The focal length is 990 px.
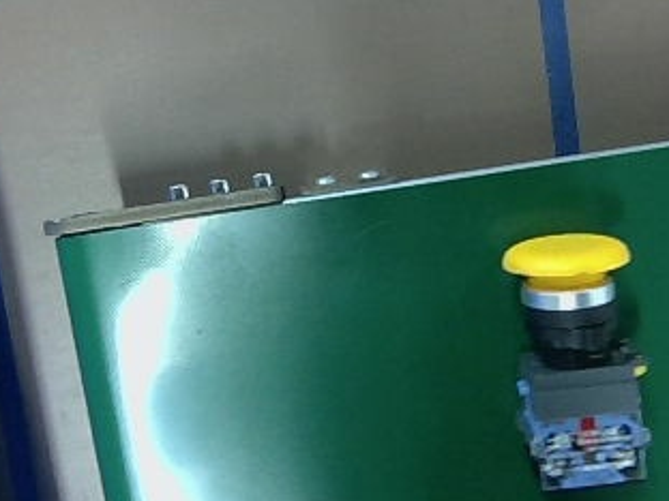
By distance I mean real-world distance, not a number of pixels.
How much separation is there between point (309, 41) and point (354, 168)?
53mm

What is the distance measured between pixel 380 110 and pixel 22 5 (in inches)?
5.82

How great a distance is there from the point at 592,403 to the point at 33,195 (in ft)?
0.762

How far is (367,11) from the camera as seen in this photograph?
15.50 inches

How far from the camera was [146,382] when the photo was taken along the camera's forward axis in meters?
0.340

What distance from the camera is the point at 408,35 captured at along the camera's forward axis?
0.394 metres

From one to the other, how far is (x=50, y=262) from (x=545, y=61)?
0.707 feet

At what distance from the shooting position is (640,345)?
33.8cm

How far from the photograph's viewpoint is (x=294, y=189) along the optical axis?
1.317 feet

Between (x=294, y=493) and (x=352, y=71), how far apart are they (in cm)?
16.5

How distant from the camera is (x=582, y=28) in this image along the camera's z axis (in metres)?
0.393

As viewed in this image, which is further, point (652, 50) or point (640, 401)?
point (652, 50)

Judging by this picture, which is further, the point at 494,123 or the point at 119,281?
the point at 494,123

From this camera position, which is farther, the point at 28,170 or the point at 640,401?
the point at 28,170

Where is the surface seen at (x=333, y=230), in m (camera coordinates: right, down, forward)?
(0.000, -0.007, 0.334)

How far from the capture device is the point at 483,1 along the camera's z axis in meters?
0.393

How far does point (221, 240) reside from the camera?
1.096 ft

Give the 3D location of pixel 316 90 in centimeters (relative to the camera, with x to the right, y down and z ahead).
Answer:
(-0.7, -6.4, 39.7)

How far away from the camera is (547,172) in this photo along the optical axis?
331mm

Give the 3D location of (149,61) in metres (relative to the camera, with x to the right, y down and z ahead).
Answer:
(-0.074, -0.076, 0.397)

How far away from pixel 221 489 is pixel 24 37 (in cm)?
19.4
